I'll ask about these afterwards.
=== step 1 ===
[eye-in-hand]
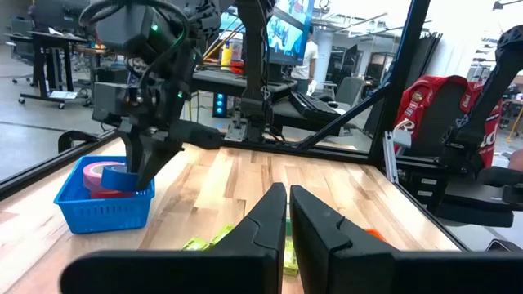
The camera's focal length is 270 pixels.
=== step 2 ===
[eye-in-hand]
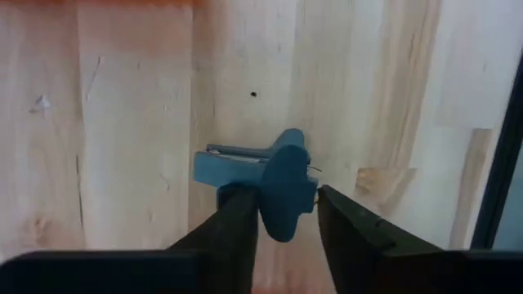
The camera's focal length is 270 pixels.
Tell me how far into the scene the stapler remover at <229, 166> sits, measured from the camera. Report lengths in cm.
The stapler remover at <229, 166> appears at a camera distance of 10.3 centimeters.
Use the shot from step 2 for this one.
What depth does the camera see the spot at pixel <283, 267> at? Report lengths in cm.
The estimated depth of the spot at pixel <283, 267> from the camera is 14.5 centimeters.
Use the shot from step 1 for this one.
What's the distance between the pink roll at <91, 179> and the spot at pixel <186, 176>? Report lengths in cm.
The distance of the pink roll at <91, 179> from the spot at pixel <186, 176> is about 21.1 centimeters.
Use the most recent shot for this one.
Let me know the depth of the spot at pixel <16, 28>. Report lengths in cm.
The spot at pixel <16, 28> has a depth from the camera of 9.5 centimeters.
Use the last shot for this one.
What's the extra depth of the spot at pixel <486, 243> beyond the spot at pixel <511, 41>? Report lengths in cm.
The extra depth of the spot at pixel <486, 243> over the spot at pixel <511, 41> is 3.1 centimeters.
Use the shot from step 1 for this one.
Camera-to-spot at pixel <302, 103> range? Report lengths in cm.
The z-distance from the camera to the spot at pixel <302, 103> is 128.2 centimeters.
